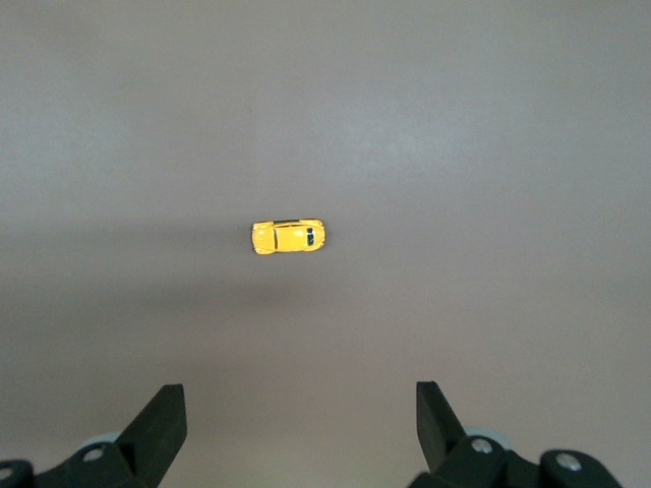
- depth at the spot at pixel <209, 361> (cm): 62
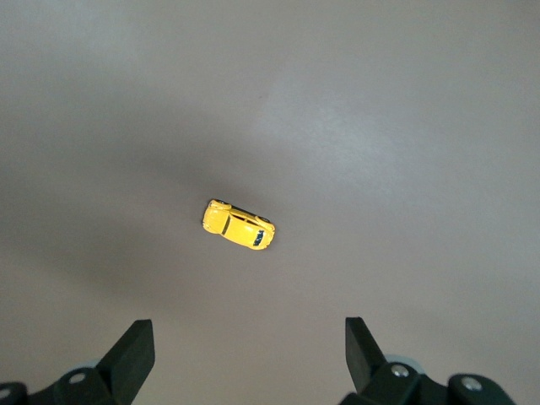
- depth at the spot at pixel <82, 113> (cm): 47
